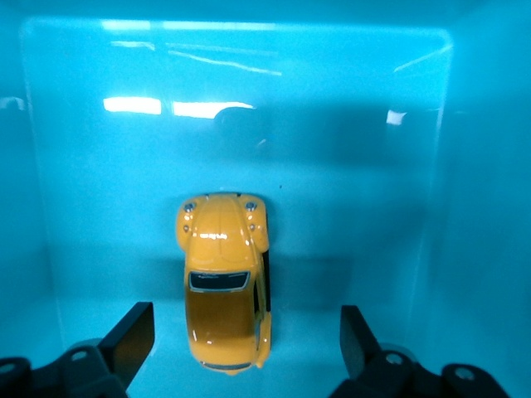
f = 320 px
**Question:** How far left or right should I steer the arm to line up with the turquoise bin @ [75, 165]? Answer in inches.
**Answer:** Left by 3.9 inches

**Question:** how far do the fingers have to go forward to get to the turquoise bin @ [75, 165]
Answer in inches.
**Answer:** Roughly 0.9 inches

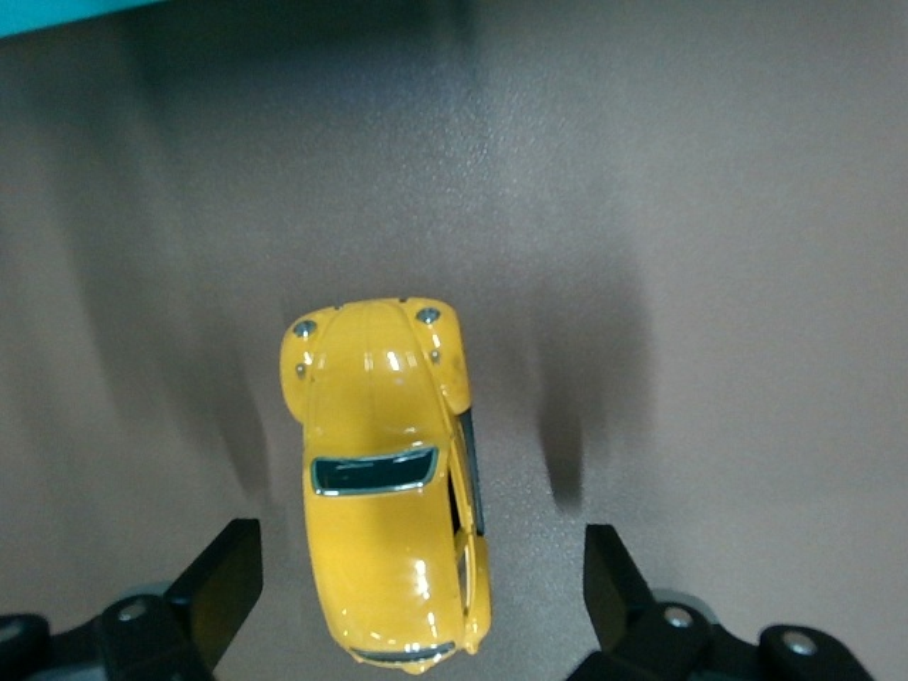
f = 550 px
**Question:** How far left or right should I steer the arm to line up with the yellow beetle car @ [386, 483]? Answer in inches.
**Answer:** Left by 0.2 inches

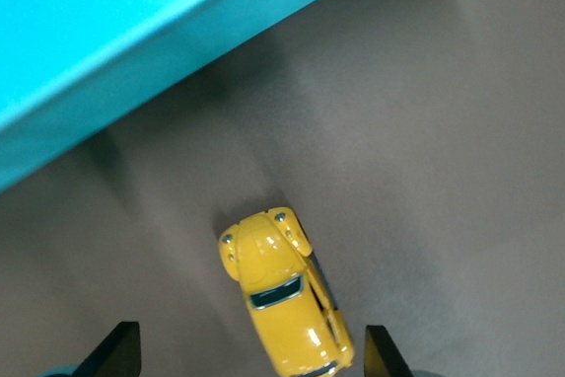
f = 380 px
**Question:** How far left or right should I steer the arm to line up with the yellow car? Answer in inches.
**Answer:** Right by 0.6 inches

